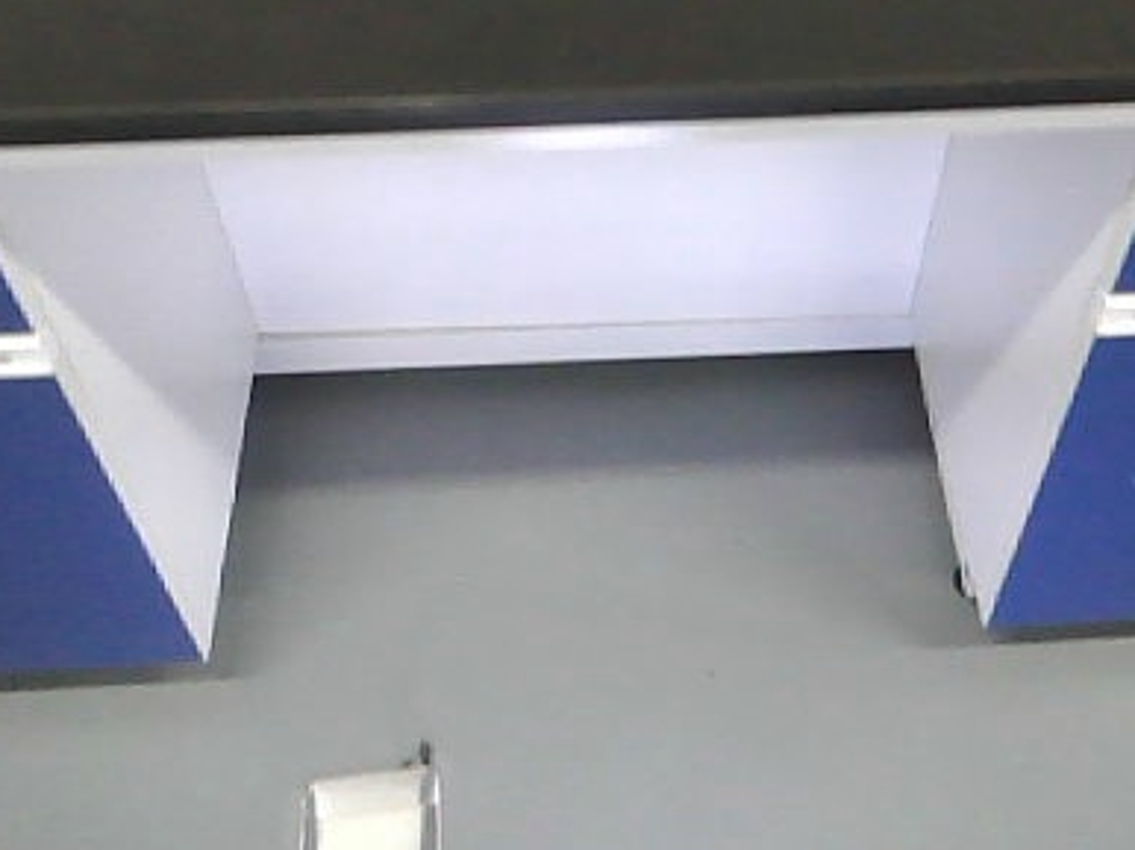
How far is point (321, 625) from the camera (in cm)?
140.6
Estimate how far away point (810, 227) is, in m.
1.402
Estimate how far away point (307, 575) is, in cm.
143.5
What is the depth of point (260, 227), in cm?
137.9
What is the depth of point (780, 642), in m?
1.384
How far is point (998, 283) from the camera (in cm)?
118.3
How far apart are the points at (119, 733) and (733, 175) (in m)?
0.774
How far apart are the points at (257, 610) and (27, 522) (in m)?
0.360
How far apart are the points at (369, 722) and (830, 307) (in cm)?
60.8
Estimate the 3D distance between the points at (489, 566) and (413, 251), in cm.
32.3
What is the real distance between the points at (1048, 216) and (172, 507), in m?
0.725
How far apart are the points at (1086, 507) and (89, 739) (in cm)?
92.2
